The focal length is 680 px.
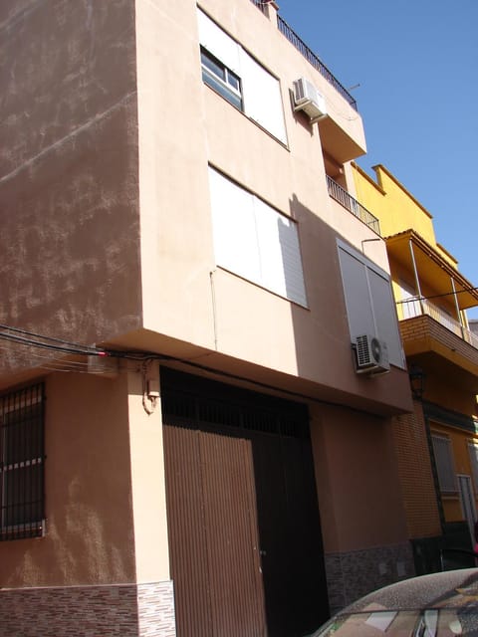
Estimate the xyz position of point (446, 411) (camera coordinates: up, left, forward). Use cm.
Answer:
(-240, -535, 1764)

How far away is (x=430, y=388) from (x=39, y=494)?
36.4 ft

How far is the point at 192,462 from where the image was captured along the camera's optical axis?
9.27m

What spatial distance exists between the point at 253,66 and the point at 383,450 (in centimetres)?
776

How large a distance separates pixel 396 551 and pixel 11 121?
10103 mm

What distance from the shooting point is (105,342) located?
26.1 ft

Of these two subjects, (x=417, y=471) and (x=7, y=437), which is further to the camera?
(x=417, y=471)

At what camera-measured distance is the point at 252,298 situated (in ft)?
31.7

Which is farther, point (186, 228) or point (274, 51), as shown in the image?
point (274, 51)

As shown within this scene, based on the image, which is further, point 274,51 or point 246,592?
point 274,51

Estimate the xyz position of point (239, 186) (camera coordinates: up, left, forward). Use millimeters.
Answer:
(1988, -8, 10320)

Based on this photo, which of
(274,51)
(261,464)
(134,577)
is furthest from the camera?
(274,51)

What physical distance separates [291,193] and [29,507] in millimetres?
6506

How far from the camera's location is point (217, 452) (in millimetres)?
9828

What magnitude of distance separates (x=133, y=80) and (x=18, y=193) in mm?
2480

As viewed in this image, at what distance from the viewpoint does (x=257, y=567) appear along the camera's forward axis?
996cm

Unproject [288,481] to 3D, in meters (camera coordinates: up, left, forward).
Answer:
(-2.67, -0.81, 11.23)

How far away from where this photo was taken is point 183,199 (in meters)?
8.79

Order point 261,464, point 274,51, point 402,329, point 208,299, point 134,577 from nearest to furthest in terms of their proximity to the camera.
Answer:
1. point 134,577
2. point 208,299
3. point 261,464
4. point 274,51
5. point 402,329

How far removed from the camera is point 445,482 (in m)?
16.4

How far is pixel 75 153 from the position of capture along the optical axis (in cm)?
918

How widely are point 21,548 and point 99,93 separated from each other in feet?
19.6

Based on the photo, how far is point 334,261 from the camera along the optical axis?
12477 millimetres
